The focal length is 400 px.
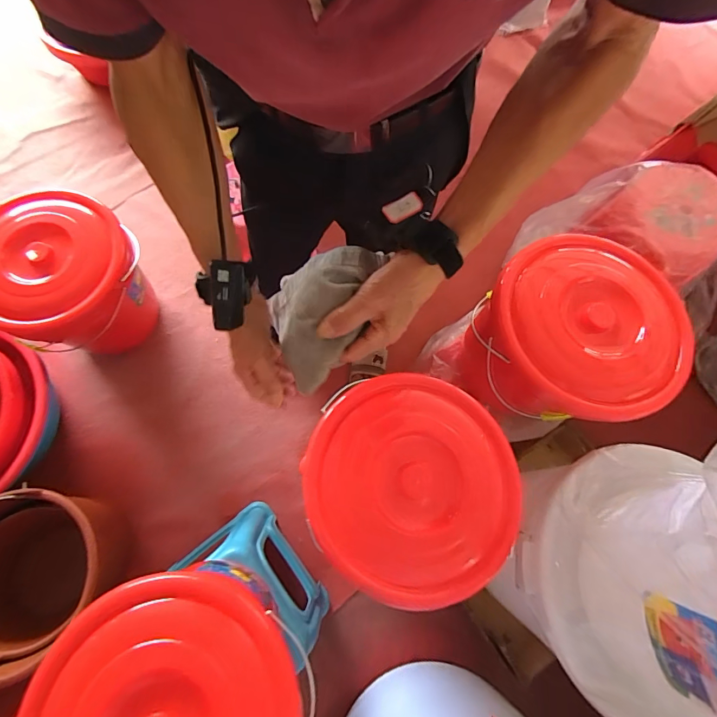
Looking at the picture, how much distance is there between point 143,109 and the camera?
31.6cm

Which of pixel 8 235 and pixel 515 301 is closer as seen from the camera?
pixel 515 301

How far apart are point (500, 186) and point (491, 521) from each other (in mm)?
474

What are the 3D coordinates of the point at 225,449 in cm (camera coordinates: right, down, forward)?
(-39.2, 25.8, 115.3)

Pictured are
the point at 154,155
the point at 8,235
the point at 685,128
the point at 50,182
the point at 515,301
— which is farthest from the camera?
the point at 50,182

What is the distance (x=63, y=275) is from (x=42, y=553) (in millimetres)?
733

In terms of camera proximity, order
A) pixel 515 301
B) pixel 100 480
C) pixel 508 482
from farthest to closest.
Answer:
1. pixel 100 480
2. pixel 515 301
3. pixel 508 482

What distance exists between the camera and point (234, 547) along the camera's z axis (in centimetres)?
85.2

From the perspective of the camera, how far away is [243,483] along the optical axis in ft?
3.72

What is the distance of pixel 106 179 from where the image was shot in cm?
136.7

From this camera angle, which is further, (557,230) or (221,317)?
(557,230)

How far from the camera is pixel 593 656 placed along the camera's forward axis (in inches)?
27.65

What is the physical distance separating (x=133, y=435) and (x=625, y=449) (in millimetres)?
1183

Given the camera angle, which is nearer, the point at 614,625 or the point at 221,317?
the point at 221,317

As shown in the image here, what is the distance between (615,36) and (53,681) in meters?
0.85

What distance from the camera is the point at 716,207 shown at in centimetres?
105.1

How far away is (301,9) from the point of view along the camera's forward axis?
0.742 feet

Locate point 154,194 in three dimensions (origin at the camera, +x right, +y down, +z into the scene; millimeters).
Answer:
(-746, -599, 1352)

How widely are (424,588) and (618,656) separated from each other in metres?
0.35

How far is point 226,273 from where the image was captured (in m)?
0.38

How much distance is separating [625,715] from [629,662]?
6.6cm

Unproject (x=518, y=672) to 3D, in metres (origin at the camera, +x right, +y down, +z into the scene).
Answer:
(0.368, 0.735, 1.042)

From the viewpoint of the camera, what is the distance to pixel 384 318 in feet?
1.32
